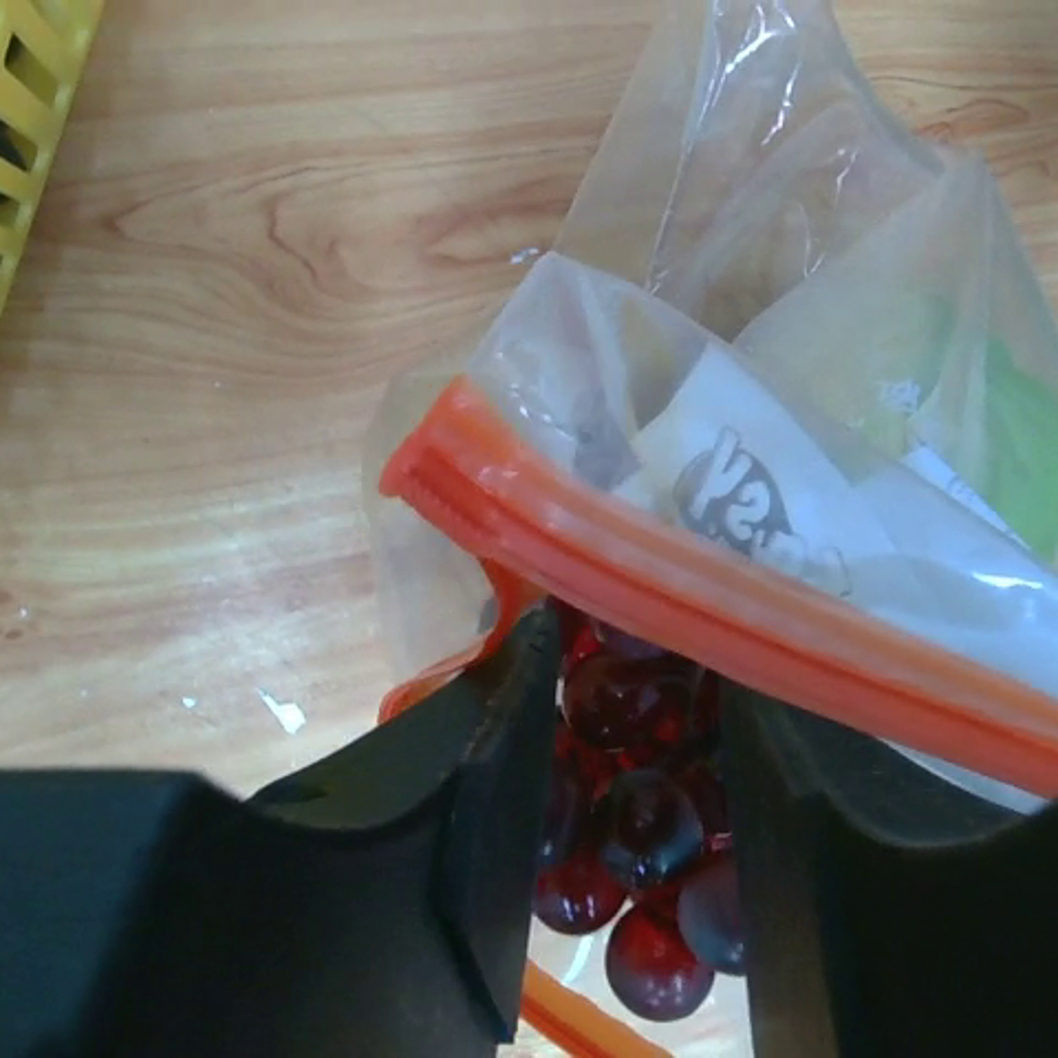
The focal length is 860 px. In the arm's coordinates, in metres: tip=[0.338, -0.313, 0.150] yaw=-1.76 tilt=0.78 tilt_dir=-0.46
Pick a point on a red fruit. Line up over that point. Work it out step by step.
Red fruit: at (657, 979)
Going straight down, the gripper lands at: (635, 643)
Gap right in the image ≈ -0.001 m
Gap up in the image ≈ -0.047 m
Image right, in the arm's axes = (cos(yaw), sin(yaw)) = (cos(-1.76), sin(-1.76)) = (-0.188, -0.982)
Image up, in the arm's axes = (-sin(yaw), cos(yaw)) = (0.982, -0.188)
Move = gap right × image right + gap up × image up = -0.001 × (-0.188, -0.982) + (-0.047) × (0.982, -0.188) = (-0.046, 0.010) m
New position = tip + move = (0.338, -0.313) + (-0.046, 0.010) = (0.292, -0.303) m
Length of the move = √((-0.046)² + 0.010²) = 0.047 m
Lined up to begin with (within 0.02 m)? 0.047 ≥ 0.02, so no
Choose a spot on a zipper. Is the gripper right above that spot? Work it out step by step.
Zipper: at (666, 585)
Going straight down, the gripper lands at: (635, 643)
Gap right in the image ≈ -0.005 m (as if seen from straight overhead; perspective puts the point's pixel right of the landing spot)
Gap up in the image ≈ 0.017 m
Image right, in the arm's axes = (cos(yaw), sin(yaw)) = (cos(-1.76), sin(-1.76)) = (-0.188, -0.982)
Image up, in the arm's axes = (-sin(yaw), cos(yaw)) = (0.982, -0.188)
Move = gap right × image right + gap up × image up = -0.005 × (-0.188, -0.982) + 0.017 × (0.982, -0.188) = (0.018, 0.002) m
New position = tip + move = (0.338, -0.313) + (0.018, 0.002) = (0.356, -0.311) m
Length of the move = √(0.018² + 0.002²) = 0.018 m
Lined up (within 0.02 m)? 0.018 < 0.02, so yes
